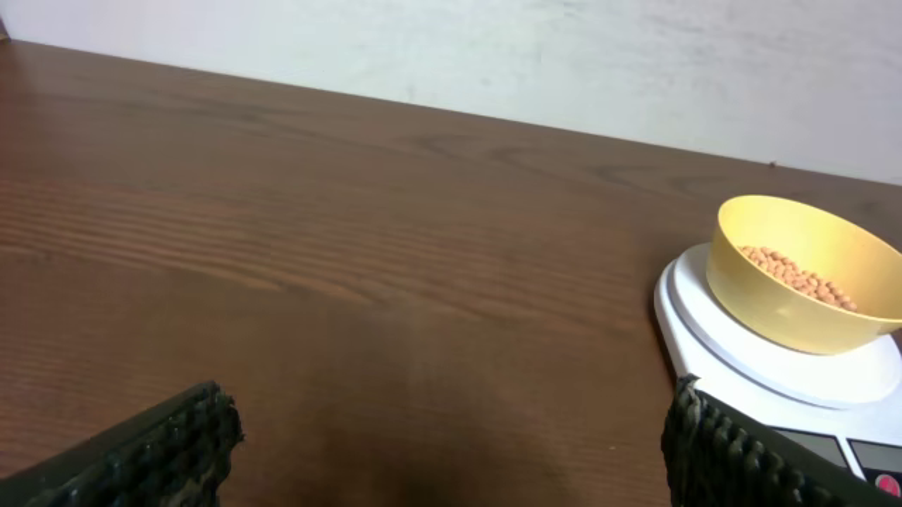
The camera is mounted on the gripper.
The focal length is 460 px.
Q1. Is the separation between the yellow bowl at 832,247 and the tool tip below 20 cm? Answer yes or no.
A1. No.

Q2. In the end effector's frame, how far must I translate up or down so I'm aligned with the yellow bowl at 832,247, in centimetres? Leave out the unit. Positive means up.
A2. -6

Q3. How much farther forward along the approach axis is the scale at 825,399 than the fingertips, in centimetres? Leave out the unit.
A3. 13

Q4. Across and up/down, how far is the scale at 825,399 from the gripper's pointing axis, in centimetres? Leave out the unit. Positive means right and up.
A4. 21, -12

